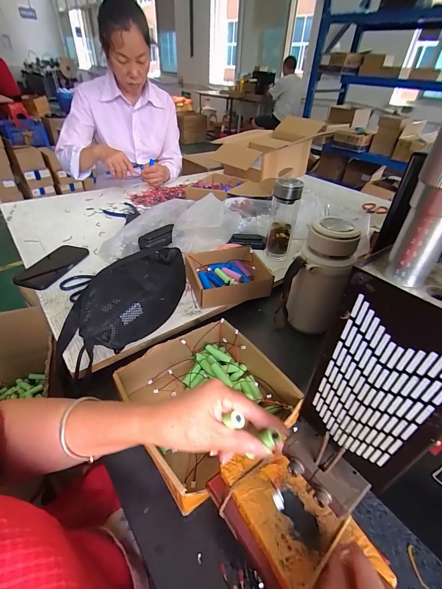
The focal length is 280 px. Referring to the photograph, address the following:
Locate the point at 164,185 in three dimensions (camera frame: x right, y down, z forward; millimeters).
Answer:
(-238, -458, 1184)

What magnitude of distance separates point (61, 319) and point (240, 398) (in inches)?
16.71

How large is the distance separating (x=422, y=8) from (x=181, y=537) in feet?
9.203

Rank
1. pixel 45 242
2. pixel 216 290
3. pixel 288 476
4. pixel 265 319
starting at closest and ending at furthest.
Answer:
1. pixel 288 476
2. pixel 216 290
3. pixel 265 319
4. pixel 45 242

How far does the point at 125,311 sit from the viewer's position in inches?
17.61

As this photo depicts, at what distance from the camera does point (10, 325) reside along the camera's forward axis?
0.619 meters

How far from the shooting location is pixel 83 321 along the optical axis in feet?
1.526

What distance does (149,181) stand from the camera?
110.8 centimetres

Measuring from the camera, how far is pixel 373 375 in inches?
5.52

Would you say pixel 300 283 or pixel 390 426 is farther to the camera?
pixel 300 283

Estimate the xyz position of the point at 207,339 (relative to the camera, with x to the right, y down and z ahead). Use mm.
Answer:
(-23, 79, 496)

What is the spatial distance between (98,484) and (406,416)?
0.502 m

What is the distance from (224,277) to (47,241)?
51.0cm

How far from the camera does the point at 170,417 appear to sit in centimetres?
25.0

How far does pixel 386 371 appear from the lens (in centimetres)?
13.4

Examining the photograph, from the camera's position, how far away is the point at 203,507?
1.086 feet

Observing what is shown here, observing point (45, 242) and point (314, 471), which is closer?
point (314, 471)

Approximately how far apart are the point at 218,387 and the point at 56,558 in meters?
0.165

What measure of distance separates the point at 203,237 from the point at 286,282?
11.08 inches

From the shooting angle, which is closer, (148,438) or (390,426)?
(390,426)

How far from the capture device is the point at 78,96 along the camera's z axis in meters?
1.109

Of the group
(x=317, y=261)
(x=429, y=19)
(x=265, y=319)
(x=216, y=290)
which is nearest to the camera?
(x=317, y=261)

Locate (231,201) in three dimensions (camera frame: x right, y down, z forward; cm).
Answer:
(3.4, -29.3, 88.1)
